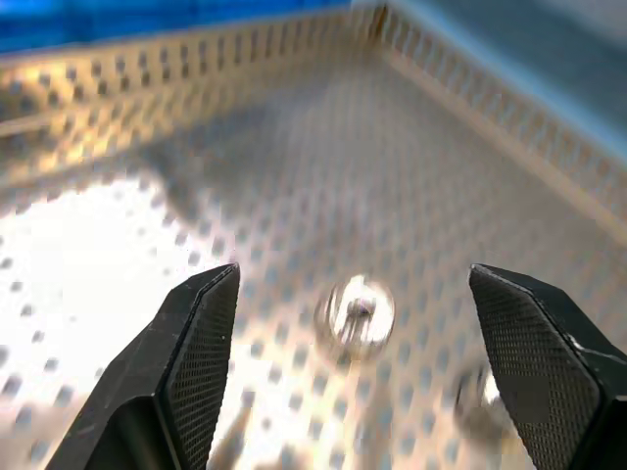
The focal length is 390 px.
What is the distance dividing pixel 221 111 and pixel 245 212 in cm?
9.7

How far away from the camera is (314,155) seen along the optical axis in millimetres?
276

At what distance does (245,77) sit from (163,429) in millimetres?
297

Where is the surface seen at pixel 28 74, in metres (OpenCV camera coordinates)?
(-0.163, -0.094, 0.218)

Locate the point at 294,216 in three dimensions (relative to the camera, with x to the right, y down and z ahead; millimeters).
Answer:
(-10, -12, 239)

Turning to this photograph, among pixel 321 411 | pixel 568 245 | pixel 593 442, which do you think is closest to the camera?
pixel 593 442

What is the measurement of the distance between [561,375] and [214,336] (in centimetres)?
6.6

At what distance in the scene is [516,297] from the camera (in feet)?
0.263

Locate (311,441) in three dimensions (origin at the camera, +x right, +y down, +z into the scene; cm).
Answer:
(0.0, 8.9, 16.7)

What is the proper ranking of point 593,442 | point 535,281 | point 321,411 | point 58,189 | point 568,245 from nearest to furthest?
point 593,442 < point 535,281 < point 321,411 < point 58,189 < point 568,245

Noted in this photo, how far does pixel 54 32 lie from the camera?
22.1 centimetres

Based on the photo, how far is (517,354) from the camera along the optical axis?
0.079 metres

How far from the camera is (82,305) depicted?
0.592 ft

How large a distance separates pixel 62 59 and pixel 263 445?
24.0cm

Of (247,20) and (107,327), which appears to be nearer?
(107,327)

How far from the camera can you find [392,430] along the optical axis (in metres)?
0.174

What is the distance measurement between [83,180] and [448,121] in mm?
284

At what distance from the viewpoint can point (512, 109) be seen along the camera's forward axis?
31.2 cm

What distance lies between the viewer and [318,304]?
20.6cm

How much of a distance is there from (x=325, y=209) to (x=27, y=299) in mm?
165

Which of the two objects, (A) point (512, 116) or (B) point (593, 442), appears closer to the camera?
(B) point (593, 442)

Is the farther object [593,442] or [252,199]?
[252,199]

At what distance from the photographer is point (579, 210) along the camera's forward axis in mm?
288
